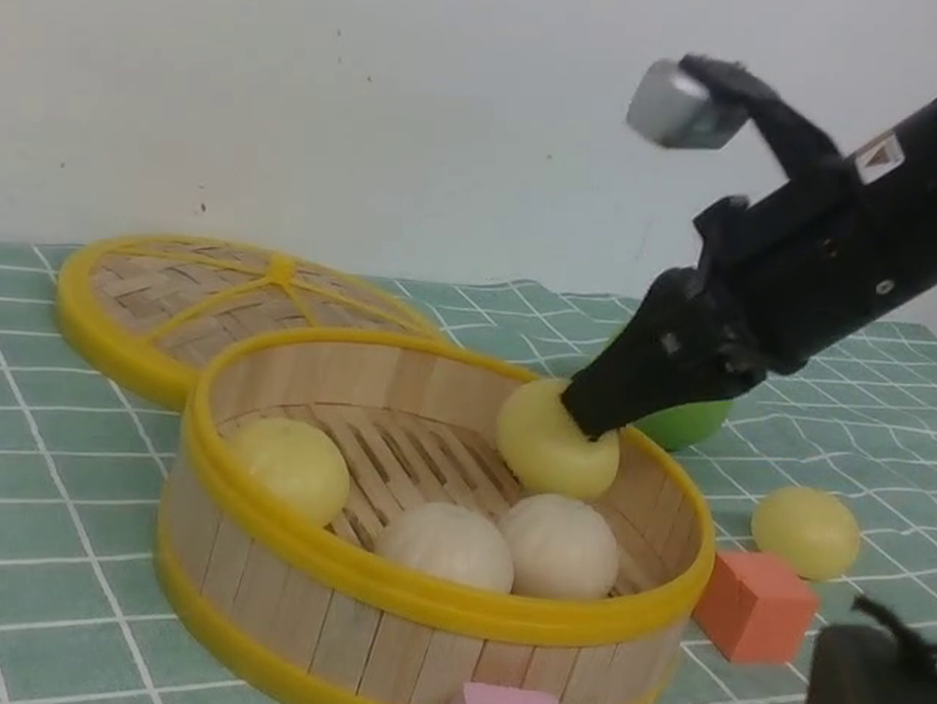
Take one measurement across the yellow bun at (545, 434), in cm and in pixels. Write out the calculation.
True size ≈ 6.0 cm
Edge pixels: (508, 397), (603, 492)
Apparent size = sqrt((603 - 508)^2 + (492 - 397)^2) = 134 px
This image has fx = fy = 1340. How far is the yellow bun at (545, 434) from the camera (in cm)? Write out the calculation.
Distance from the camera = focal length * true size / apparent size = 1340 * 6.0 / 134 = 60.0 cm
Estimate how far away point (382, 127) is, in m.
0.851
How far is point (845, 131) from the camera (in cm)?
103.9
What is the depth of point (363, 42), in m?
0.816
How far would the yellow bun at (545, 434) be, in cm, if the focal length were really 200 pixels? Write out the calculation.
Distance from the camera = focal length * true size / apparent size = 200 * 6.0 / 134 = 9.0 cm
